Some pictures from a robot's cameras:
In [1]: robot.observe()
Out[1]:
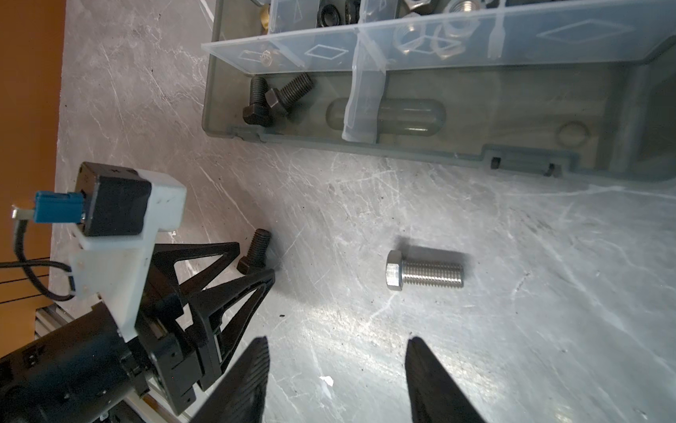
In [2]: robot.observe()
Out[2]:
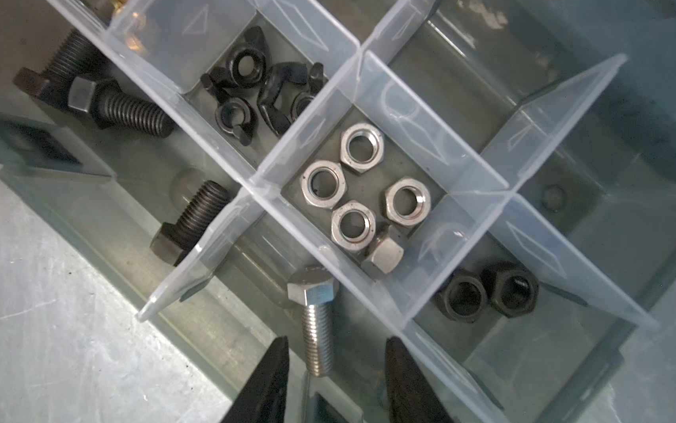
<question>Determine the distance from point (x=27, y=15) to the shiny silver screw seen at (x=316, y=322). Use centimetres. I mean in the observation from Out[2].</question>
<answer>23.3 centimetres</answer>
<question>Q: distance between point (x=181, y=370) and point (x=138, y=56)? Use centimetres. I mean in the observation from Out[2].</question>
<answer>15.4 centimetres</answer>
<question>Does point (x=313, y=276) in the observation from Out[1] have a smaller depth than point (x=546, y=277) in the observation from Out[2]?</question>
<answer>no</answer>
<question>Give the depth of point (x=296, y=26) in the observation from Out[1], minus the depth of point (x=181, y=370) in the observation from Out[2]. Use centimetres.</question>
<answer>5.0 centimetres</answer>
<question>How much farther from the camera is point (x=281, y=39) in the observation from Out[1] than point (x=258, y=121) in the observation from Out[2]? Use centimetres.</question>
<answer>3.4 centimetres</answer>
